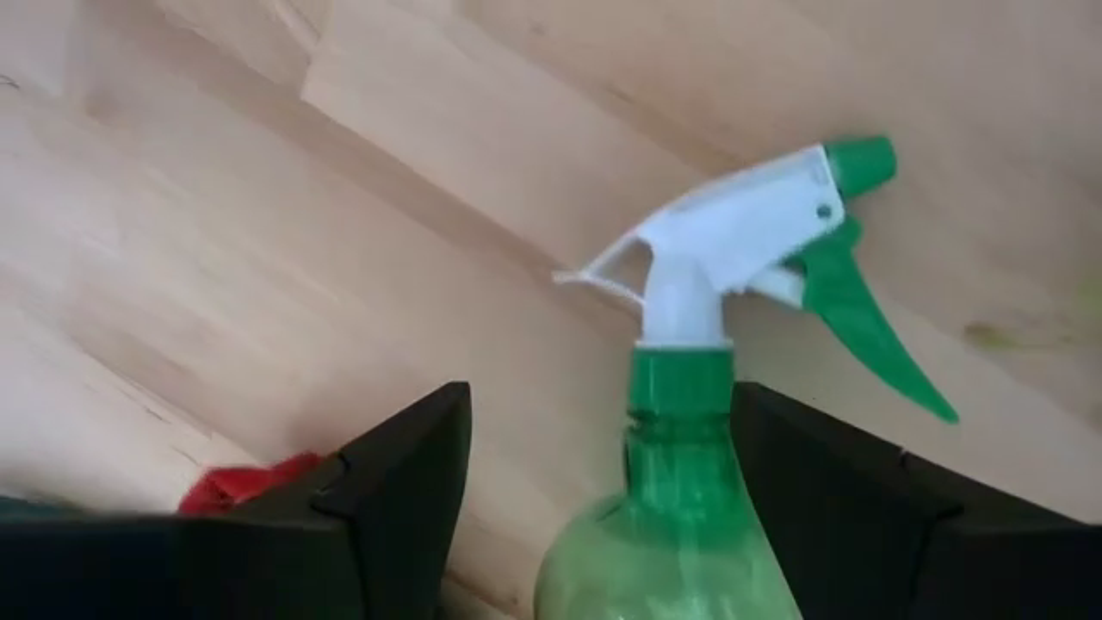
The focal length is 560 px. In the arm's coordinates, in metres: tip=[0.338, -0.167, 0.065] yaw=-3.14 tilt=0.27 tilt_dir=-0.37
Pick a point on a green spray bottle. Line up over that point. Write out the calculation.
Green spray bottle: at (663, 557)
Going straight down, the gripper lands at: (634, 348)
Error right in the image ≈ 0.011 m
Error up in the image ≈ -0.047 m
Image right, in the arm's axes = (cos(yaw), sin(yaw)) = (cos(-3.14), sin(-3.14)) = (-1.000, -0.002)
Image up, in the arm's axes = (-sin(yaw), cos(yaw)) = (0.002, -1.000)
Move = error right × image right + error up × image up = 0.011 × (-1.000, -0.002) + (-0.047) × (0.002, -1.000) = (-0.011, 0.047) m
New position = tip + move = (0.338, -0.167) + (-0.011, 0.047) = (0.327, -0.120) m
Length of the move = √((-0.011)² + 0.047²) = 0.048 m
Lined up before the move (within 0.02 m)? 0.048 ≥ 0.02, so no
